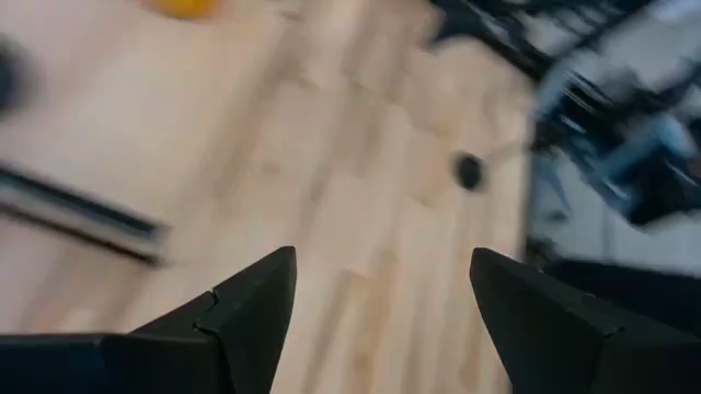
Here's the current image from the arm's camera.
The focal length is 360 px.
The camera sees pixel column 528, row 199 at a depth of 64.1 centimetres.
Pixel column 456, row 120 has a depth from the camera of 61.4 centimetres.
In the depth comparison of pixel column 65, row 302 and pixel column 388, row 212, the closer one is pixel column 65, row 302.
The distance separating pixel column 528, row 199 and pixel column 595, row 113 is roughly 39.3 centimetres.
